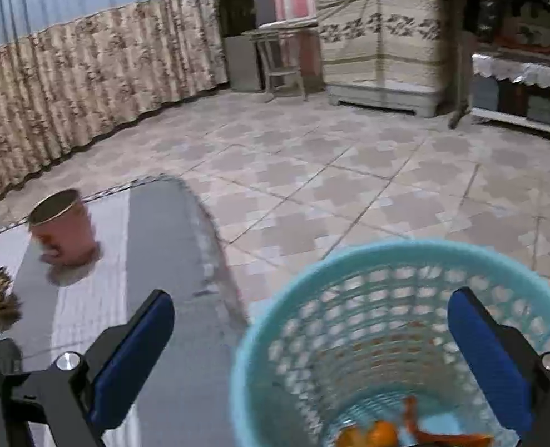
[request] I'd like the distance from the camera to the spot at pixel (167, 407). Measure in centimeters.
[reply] 20.7 cm.
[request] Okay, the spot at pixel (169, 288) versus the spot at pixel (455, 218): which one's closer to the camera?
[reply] The spot at pixel (169, 288).
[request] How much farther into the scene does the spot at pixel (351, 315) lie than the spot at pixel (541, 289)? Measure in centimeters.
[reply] 10.3 cm.
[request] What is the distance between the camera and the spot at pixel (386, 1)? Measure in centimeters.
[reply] 149.0 cm.
